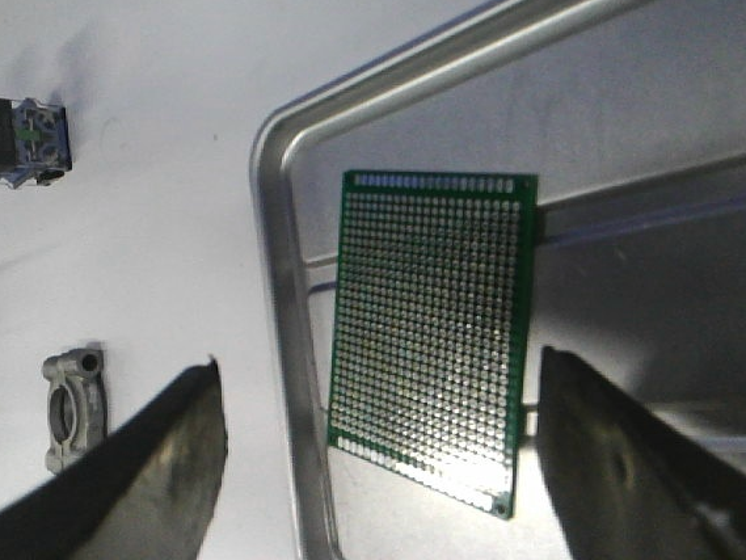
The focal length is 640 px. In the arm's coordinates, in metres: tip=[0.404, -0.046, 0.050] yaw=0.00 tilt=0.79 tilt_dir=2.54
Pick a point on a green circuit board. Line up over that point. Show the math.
Green circuit board: pixel (437, 245)
Going straight down, the gripper lands at: (503, 373)
Offset right in the picture ≈ -0.018 m
Offset up in the picture ≈ 0.030 m
Picture right, in the arm's axes = (cos(yaw), sin(yaw)) = (cos(0.00), sin(0.00)) = (1.000, 0.000)
Picture up, in the arm's axes = (-sin(yaw), cos(yaw)) = (0.000, 1.000)
Move = offset right · picture right + offset up · picture up = -0.018 · (1.000, 0.000) + 0.030 · (0.000, 1.000) = (-0.018, 0.030) m
Target = tip + move = (0.404, -0.046) + (-0.018, 0.030) = (0.386, -0.016) m
Distance to move = √((-0.018)² + 0.030²) = 0.035 m
Already lined up (within 0.02 m)? 0.035 ≥ 0.02, so no
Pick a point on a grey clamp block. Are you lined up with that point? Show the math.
Grey clamp block: pixel (75, 392)
Going straight down, the gripper lands at: (503, 373)
Offset right in the picture ≈ -0.206 m
Offset up in the picture ≈ -0.026 m
Picture right, in the arm's axes = (cos(yaw), sin(yaw)) = (cos(0.00), sin(0.00)) = (1.000, 0.000)
Picture up, in the arm's axes = (-sin(yaw), cos(yaw)) = (0.000, 1.000)
Move = offset right · picture right + offset up · picture up = -0.206 · (1.000, 0.000) + (-0.026) · (0.000, 1.000) = (-0.206, -0.026) m
Target = tip + move = (0.404, -0.046) + (-0.206, -0.026) = (0.198, -0.072) m
Distance to move = √((-0.206)² + (-0.026)²) = 0.208 m
Lined up (within 0.02 m)? 0.208 ≥ 0.02, so no
